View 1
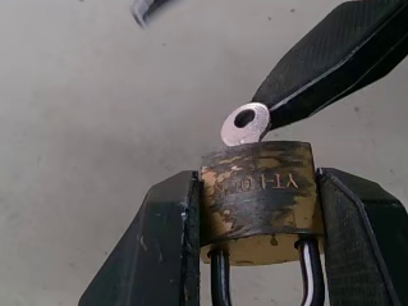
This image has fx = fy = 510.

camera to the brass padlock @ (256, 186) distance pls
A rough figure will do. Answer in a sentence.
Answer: From the viewpoint of this photo, the brass padlock @ (256, 186) is 9 cm away.
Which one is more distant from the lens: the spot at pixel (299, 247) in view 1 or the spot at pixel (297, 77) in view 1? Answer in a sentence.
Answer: Comparing the spot at pixel (299, 247) in view 1 with the spot at pixel (297, 77) in view 1, the object at greater depth is the spot at pixel (297, 77) in view 1.
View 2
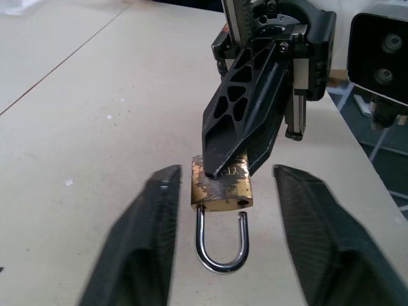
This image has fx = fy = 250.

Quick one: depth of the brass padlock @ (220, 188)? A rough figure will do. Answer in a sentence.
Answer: The brass padlock @ (220, 188) is at a depth of 9 cm.
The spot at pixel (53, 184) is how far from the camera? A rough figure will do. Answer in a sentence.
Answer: The distance between the camera and the spot at pixel (53, 184) comes out to 19 cm.
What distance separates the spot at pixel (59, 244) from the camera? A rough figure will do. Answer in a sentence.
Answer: The distance between the lens and the spot at pixel (59, 244) is 16 cm.
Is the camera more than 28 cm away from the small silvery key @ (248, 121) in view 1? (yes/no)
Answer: no
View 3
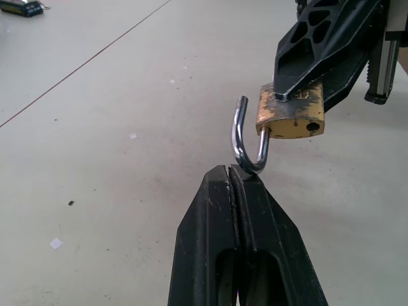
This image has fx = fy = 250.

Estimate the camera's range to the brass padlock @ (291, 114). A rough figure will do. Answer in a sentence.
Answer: The range from the camera to the brass padlock @ (291, 114) is 9 cm.
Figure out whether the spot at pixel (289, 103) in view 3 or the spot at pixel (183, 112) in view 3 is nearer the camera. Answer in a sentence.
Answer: Out of the spot at pixel (183, 112) in view 3 and the spot at pixel (289, 103) in view 3, closest to the camera is the spot at pixel (289, 103) in view 3.
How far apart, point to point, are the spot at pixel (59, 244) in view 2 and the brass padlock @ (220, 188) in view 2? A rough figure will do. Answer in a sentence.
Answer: A string stretched from the spot at pixel (59, 244) in view 2 to the brass padlock @ (220, 188) in view 2 would measure 13 cm.
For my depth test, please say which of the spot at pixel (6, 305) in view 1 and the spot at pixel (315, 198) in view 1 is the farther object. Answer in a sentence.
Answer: Comparing how far the spot at pixel (6, 305) in view 1 and the spot at pixel (315, 198) in view 1 are from the camera, the farther is the spot at pixel (6, 305) in view 1.
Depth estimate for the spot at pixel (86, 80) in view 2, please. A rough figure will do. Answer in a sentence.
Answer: The spot at pixel (86, 80) in view 2 is at a depth of 31 cm.
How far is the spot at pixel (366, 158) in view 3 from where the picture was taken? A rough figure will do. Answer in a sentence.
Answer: The image puts the spot at pixel (366, 158) in view 3 at a depth of 21 cm.
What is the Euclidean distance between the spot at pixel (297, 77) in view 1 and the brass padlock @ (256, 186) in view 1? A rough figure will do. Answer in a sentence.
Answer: The vector from the spot at pixel (297, 77) in view 1 to the brass padlock @ (256, 186) in view 1 has a length of 4 cm.
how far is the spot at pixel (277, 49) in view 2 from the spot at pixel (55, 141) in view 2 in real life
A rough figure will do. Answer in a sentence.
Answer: The real-world distance between the spot at pixel (55, 141) in view 2 and the spot at pixel (277, 49) in view 2 is approximately 21 cm.
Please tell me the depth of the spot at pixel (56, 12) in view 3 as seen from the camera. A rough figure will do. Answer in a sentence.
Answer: The depth of the spot at pixel (56, 12) in view 3 is 36 cm.
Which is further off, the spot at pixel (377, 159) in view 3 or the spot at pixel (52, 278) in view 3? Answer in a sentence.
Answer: Of the spot at pixel (377, 159) in view 3 and the spot at pixel (52, 278) in view 3, the more distant from the viewpoint is the spot at pixel (377, 159) in view 3.
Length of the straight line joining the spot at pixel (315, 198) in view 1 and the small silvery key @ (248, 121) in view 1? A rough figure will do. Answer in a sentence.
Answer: As the crow flies, the spot at pixel (315, 198) in view 1 to the small silvery key @ (248, 121) in view 1 is 3 cm.
